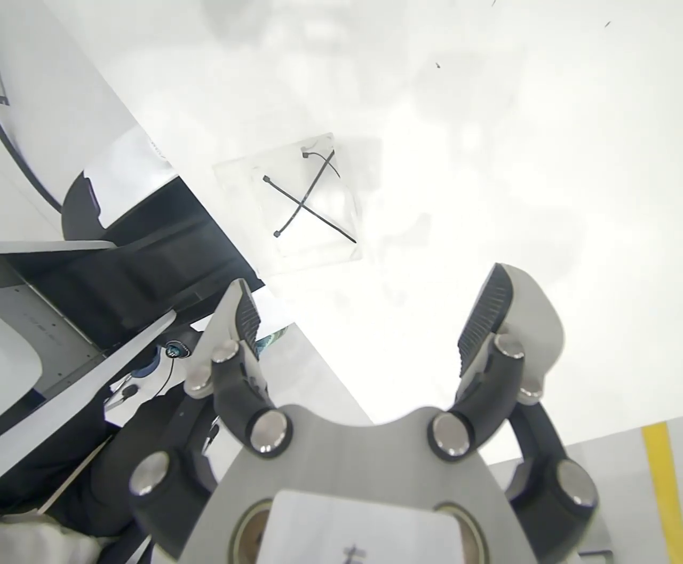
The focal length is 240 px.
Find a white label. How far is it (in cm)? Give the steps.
Position in the image: (309, 527)
Edge pixels: (266, 527), (458, 527)
Size in the image = 458 - 266 = 192 px
Actual size ≈ 3.5 cm
Depth = focal length · actual size / size in the image = 240 · 3.5 / 192 = 4.4 cm
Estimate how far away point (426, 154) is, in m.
0.20
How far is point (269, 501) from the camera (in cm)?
4.8
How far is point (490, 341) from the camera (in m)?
0.07
